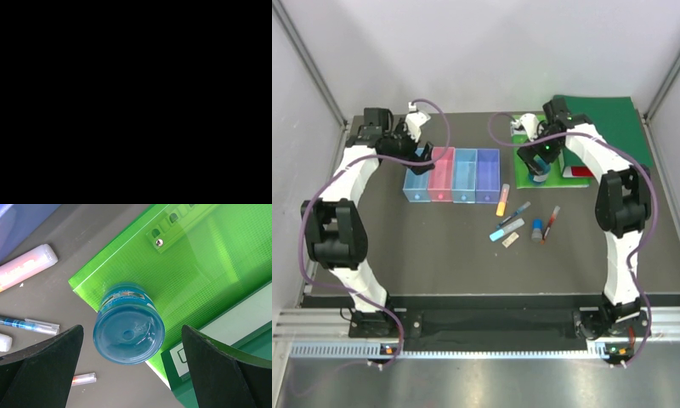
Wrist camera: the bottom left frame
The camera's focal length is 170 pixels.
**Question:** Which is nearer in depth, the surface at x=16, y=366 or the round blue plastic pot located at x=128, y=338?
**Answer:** the surface at x=16, y=366

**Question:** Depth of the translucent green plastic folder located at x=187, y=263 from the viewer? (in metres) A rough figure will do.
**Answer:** about 0.20 meters

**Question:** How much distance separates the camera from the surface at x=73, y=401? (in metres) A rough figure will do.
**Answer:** about 0.27 meters

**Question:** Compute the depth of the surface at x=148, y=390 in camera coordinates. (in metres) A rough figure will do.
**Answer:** about 0.27 meters

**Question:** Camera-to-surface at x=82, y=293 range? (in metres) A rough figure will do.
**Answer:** about 0.20 meters

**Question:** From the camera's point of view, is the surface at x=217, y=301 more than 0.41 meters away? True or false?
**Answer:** false

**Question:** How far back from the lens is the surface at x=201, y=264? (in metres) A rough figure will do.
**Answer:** about 0.20 meters

